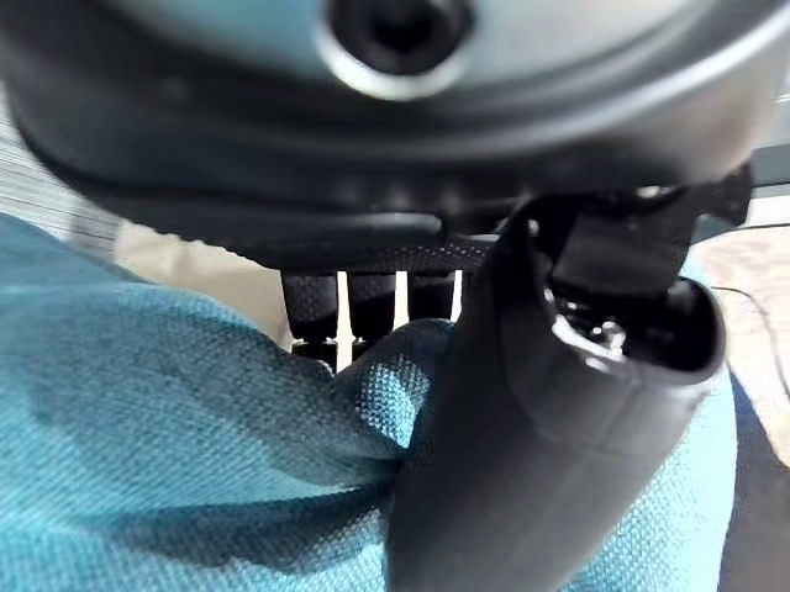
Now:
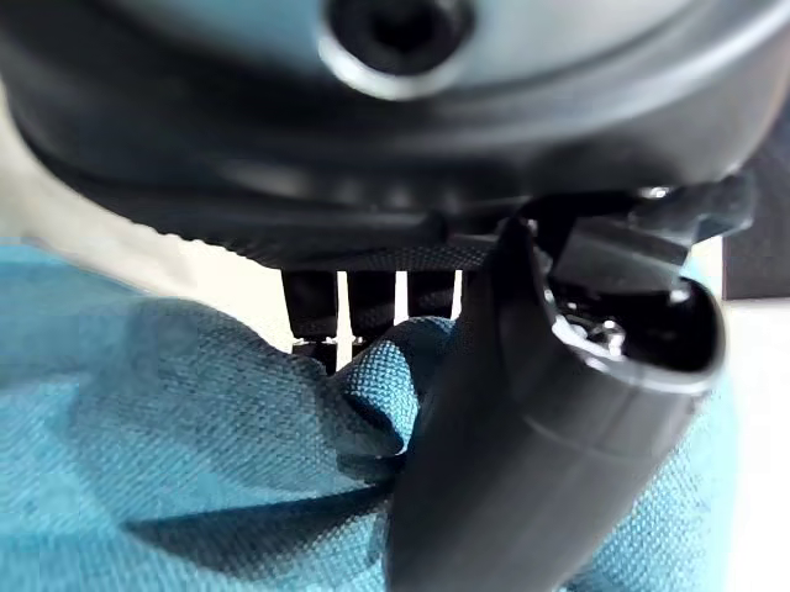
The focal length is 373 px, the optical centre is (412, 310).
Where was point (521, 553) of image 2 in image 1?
moved
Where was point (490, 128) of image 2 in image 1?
moved
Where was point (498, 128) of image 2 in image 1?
moved
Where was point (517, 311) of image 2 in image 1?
on the gripper
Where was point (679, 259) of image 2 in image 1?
on the gripper
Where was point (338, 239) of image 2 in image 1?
on the gripper
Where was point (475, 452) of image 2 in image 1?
on the gripper
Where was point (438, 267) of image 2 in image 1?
on the gripper
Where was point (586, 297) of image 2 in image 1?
on the gripper
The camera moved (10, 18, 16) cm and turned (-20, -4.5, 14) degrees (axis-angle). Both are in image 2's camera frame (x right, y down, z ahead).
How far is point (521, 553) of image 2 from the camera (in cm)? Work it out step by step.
In image 1: it moved, so can't triangulate
Estimated depth ≈ 7.1 cm
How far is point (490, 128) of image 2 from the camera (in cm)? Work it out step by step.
In image 1: it moved, so can't triangulate
Estimated depth ≈ 5.3 cm
